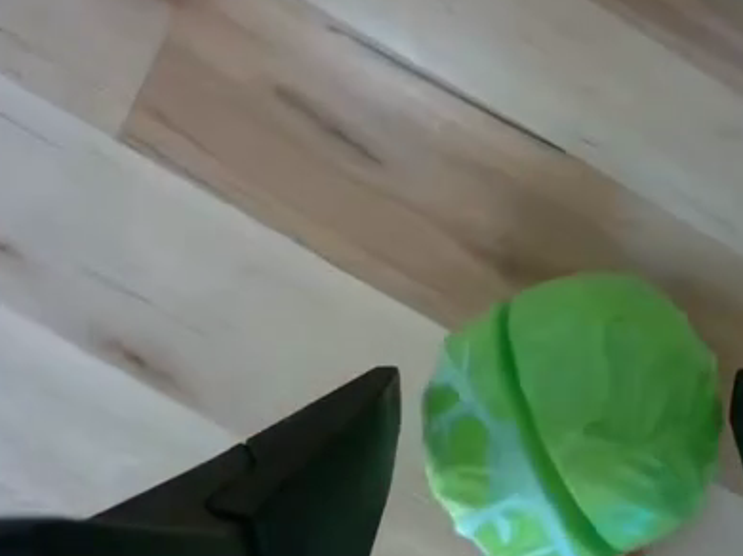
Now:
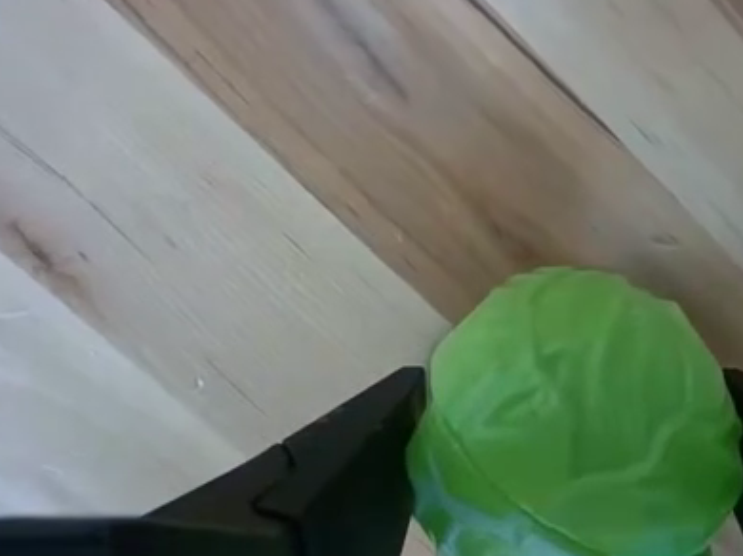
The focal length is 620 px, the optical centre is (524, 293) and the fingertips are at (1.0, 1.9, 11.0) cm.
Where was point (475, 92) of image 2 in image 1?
[438, 146]
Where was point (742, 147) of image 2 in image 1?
[676, 129]
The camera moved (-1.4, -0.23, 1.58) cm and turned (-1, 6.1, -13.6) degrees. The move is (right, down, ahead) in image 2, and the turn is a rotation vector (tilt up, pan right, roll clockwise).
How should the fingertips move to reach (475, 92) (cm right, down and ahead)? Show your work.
Match in image 1: (438, 146)
Lens distortion: small
Corrected for the turn = (438, 146) rotated by (1, -6.1, 13.6) degrees = (409, 108)
Parallax in x = 409 − 475 = -66 px
Pixels from centre = 409 − 524 = -115 px
Depth = (focal length × move right − pixels from centre × move ahead) / parallax = (620 × (-1.4) − (-115) × 1.58) / (-66) = (-868 − (-181.7)) / (-66) = -686.3 / (-66) = 10.4 cm
Right of the camera = (x − centre x) × depth / focal length = (475 − 524) × 10.4 / 620 = -0.8 cm
Down from the camera = (y − centre y) × depth / focal length = (92 − 293) × 10.4 / 620 = -3.4 cm
From the fingertips = (right, down, depth) − fingertips = (-0.8, -3.4, 10.4) − (1.0, 1.9, 11.0) = (-1.8, -5.3, -0.6) cm
Between the fingers? no
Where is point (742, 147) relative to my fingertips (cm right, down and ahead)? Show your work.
Match in image 1: (676, 129)
Lens distortion: small
Corrected for the turn = (676, 129) rotated by (1, -6.1, 13.6) degrees = (643, 153)
Parallax in x = 643 − 742 = -99 px
Pixels from centre = 643 − 524 = 119 px
Depth = (focal length × move right − pixels from centre × move ahead) / parallax = (620 × (-1.4) − 119 × 1.58) / (-99) = (-868 − 188.02) / (-99) = -1056.02 / (-99) = 10.7 cm
Right of the camera = (x − centre x) × depth / focal length = (742 − 524) × 10.7 / 620 = 3.8 cm
Down from the camera = (y − centre y) × depth / focal length = (147 − 293) × 10.7 / 620 = -2.5 cm
From the fingertips = (right, down, depth) − fingertips = (3.8, -2.5, 10.7) − (1.0, 1.9, 11.0) = (2.8, -4.4, -0.3) cm
Between the fingers? no
